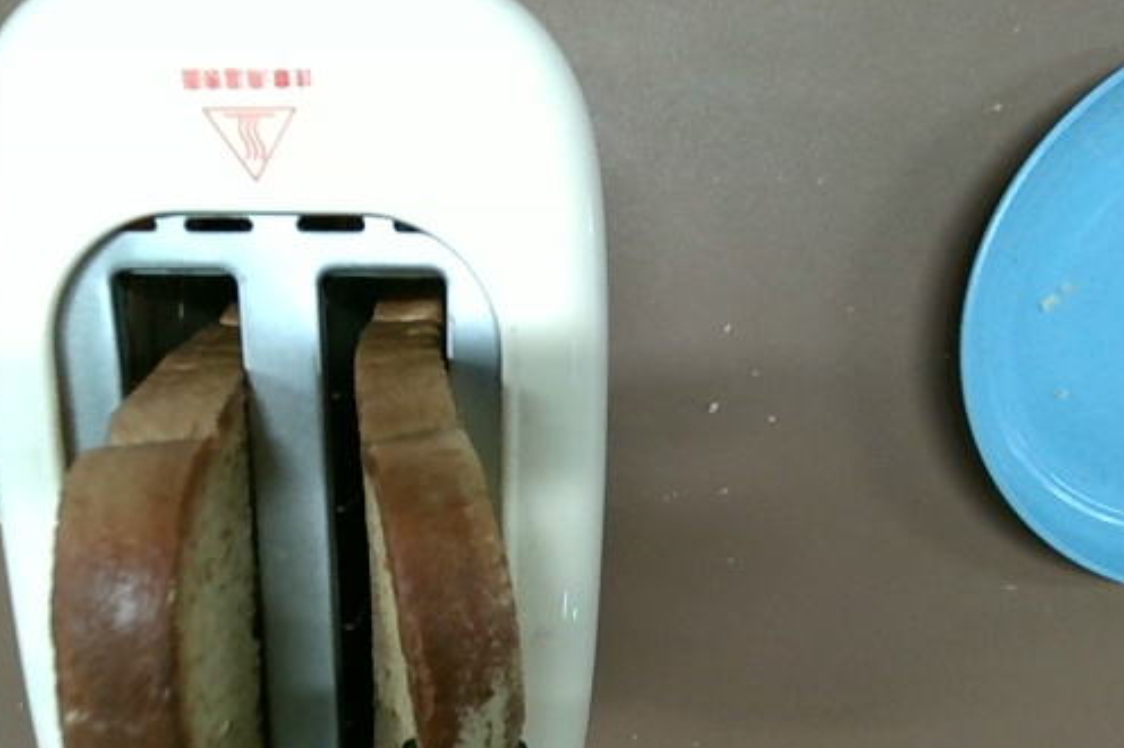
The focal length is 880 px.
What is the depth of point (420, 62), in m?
0.16
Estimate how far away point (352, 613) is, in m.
0.20
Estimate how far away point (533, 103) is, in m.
0.16
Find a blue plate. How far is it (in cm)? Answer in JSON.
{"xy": [1120, 338], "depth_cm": 31.2}
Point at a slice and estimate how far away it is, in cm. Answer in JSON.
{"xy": [443, 585], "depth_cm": 13.1}
